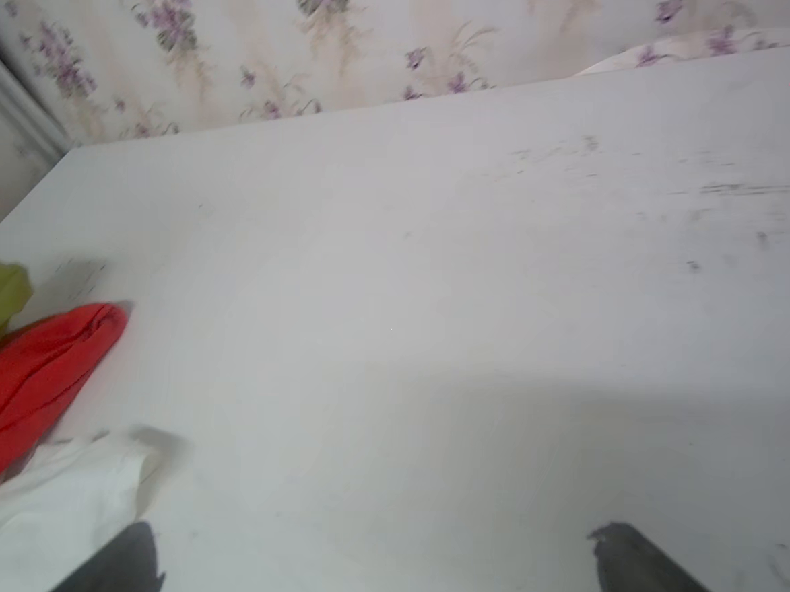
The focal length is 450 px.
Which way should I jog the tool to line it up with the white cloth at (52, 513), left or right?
Left, judging by the image.

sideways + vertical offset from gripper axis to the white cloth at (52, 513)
You'd move 19.2 cm left and 15.1 cm down.

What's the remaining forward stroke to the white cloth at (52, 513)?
The white cloth at (52, 513): 12.8 cm.

